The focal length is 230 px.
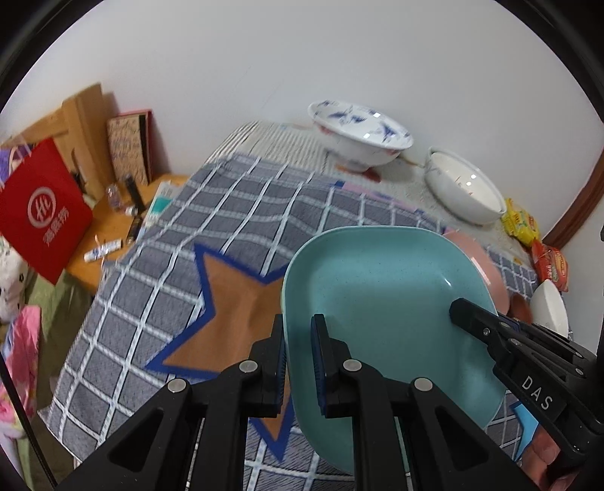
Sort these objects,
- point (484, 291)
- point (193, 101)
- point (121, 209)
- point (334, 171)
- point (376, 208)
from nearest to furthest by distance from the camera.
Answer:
point (484, 291)
point (376, 208)
point (334, 171)
point (193, 101)
point (121, 209)

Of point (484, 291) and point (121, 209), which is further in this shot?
point (121, 209)

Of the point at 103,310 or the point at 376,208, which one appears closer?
the point at 103,310

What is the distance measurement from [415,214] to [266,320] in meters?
0.246

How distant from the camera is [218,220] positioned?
0.245m

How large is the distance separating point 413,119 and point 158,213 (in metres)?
0.562

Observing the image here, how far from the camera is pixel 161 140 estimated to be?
48.8cm

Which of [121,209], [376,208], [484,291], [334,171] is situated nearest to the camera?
[484,291]

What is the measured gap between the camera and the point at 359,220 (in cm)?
26.9

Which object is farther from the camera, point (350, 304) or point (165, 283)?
point (165, 283)

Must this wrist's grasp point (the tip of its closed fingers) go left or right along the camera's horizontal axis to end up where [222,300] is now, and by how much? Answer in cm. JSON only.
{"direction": "left", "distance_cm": 6.4}

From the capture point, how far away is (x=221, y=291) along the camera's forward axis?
0.192 m

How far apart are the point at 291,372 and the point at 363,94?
0.474 metres

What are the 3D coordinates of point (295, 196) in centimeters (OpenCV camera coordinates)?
(-0.4, -8.0, 27.5)

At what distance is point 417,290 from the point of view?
0.494 feet

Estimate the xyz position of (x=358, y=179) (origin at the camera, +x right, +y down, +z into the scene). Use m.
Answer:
(0.097, -0.135, 0.351)

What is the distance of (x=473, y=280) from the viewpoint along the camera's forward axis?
0.133m

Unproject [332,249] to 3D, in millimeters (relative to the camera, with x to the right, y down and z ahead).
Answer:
(22, -9, 151)

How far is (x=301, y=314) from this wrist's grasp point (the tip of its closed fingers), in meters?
0.006

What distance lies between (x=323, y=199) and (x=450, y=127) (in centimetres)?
36.7

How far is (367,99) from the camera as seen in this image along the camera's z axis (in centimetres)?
36.1

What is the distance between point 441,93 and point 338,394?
1.704ft

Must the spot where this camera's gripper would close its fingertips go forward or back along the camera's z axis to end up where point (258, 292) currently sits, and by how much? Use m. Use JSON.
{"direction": "forward", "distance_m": 0.070}

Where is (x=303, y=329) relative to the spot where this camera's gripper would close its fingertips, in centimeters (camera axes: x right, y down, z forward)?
(0.3, 0.2, -0.4)

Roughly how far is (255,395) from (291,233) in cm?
18.5

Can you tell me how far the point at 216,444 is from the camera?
0.043 metres

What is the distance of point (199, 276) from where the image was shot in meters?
0.192
